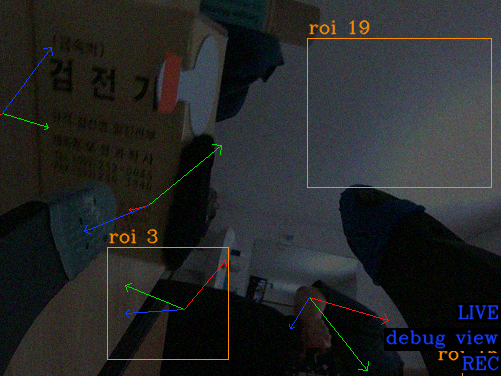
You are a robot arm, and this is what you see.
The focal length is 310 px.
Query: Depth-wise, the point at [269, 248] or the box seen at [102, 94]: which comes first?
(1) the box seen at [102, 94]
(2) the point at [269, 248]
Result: (1) the box seen at [102, 94]
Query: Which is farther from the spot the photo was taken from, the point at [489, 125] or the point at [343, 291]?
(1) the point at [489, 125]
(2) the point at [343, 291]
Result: (2) the point at [343, 291]
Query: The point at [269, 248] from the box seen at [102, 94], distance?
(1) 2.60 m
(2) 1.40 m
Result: (1) 2.60 m
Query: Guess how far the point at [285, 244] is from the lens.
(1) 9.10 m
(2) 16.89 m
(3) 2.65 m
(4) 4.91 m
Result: (3) 2.65 m
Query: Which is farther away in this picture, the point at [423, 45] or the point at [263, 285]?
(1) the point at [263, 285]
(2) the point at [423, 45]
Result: (1) the point at [263, 285]
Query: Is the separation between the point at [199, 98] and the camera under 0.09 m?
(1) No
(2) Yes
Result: (1) No
